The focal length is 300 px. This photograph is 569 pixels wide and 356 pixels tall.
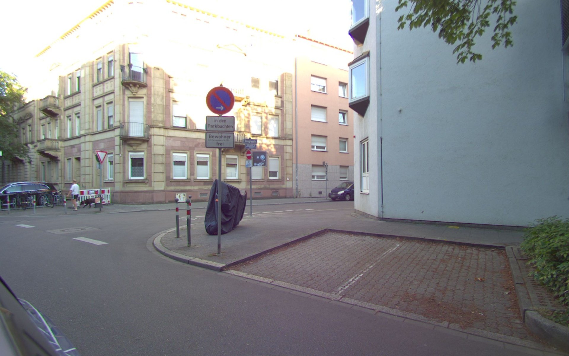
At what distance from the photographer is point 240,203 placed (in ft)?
30.7

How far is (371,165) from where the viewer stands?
35.7 feet

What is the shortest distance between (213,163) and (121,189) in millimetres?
6336

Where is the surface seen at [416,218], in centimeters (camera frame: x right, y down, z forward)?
(430, 126, 933)

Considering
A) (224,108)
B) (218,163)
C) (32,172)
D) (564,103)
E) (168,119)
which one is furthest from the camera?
(32,172)

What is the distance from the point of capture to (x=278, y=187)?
2529 centimetres

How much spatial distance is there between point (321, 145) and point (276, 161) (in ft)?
17.8

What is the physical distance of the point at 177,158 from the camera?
20985 mm

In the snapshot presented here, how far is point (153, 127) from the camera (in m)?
19.9

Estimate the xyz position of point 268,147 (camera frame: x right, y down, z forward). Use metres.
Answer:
(-0.94, -2.41, 24.94)

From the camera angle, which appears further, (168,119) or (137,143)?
(168,119)

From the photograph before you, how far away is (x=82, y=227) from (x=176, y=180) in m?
10.7

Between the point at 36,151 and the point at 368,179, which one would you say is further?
the point at 36,151

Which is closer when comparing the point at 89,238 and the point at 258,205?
the point at 89,238

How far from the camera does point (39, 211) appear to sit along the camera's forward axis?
1713 centimetres

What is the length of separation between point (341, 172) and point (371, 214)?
18.9 m

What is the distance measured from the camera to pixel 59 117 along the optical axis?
84.2ft

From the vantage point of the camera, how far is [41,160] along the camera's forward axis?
28.7m

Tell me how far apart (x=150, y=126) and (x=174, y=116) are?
1.91 metres

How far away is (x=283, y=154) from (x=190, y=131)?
8.17 meters

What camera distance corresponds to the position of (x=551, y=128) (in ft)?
24.7

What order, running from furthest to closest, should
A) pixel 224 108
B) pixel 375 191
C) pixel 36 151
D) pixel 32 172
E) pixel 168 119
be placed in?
1. pixel 32 172
2. pixel 36 151
3. pixel 168 119
4. pixel 375 191
5. pixel 224 108

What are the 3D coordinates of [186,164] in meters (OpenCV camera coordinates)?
(-6.74, -0.89, 21.33)
